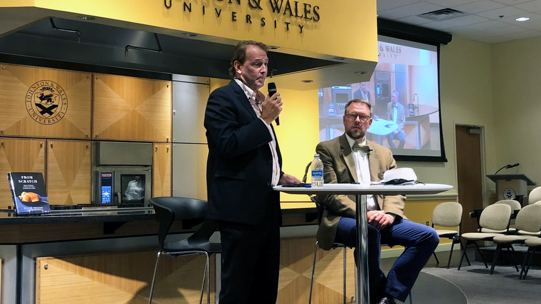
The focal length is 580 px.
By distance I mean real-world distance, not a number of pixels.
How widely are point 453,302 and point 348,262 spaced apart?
4.39 feet

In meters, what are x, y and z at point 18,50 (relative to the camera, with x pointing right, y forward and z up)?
(-2.28, 5.19, 0.92)

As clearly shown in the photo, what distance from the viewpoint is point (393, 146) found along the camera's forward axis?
9.75 meters

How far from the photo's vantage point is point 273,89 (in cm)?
266

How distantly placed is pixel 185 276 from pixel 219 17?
1890 mm

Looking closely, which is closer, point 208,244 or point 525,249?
point 208,244

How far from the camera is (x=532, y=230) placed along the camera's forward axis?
23.6 ft

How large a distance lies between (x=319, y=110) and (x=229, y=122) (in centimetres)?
601

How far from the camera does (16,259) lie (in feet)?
10.4

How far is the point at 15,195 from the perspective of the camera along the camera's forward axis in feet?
11.5

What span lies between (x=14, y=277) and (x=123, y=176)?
330cm

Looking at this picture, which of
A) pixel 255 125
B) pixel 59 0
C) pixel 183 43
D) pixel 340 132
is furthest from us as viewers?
pixel 340 132

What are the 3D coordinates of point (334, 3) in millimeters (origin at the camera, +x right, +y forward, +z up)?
(559, 5145, 1310)

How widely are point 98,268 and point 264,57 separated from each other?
5.57 ft

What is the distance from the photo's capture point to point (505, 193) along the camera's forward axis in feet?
34.6

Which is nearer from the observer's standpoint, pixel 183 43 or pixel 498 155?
pixel 183 43

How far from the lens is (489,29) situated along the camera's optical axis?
10.6 m

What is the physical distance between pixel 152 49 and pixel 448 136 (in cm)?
672

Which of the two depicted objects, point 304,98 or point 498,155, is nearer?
point 304,98

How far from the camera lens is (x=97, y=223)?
3.55 m

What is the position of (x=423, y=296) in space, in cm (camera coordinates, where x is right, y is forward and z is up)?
(151, 582, -143)

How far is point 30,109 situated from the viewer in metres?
5.83

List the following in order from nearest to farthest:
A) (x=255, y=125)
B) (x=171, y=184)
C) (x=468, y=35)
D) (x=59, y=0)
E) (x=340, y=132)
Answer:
1. (x=255, y=125)
2. (x=59, y=0)
3. (x=171, y=184)
4. (x=340, y=132)
5. (x=468, y=35)
